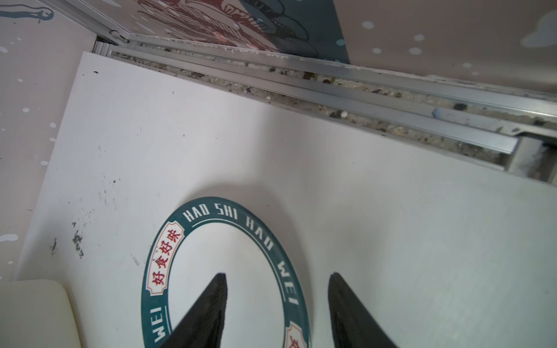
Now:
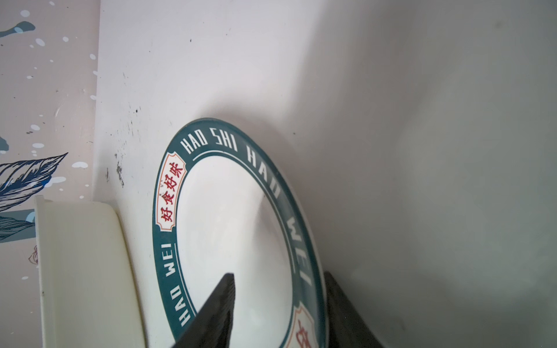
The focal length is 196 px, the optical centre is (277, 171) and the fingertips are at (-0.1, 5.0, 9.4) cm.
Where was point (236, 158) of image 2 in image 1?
[235, 224]
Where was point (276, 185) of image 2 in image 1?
[270, 241]
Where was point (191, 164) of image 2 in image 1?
[189, 230]
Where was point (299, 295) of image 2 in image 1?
[289, 317]
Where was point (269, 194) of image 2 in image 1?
[263, 247]
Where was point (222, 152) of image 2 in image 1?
[222, 220]
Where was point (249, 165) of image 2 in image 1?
[247, 229]
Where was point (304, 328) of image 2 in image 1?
[295, 339]
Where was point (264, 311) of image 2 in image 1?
[260, 343]
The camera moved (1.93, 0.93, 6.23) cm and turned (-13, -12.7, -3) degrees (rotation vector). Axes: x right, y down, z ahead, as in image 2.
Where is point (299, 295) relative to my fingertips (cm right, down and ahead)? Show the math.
Same point in image 1: (289, 317)
Lens distortion: small, but non-square pixels can throw off triangulation
Depth by eye ≈ 9.2 cm
Right of the camera ≈ 1.1 cm
Down from the camera ≈ 5.5 cm
From the fingertips = (right, down, depth) − fingertips = (1.1, 5.5, 9.2) − (-0.1, 5.0, 9.4) = (1.2, 0.5, -0.2) cm
Between the fingers? yes
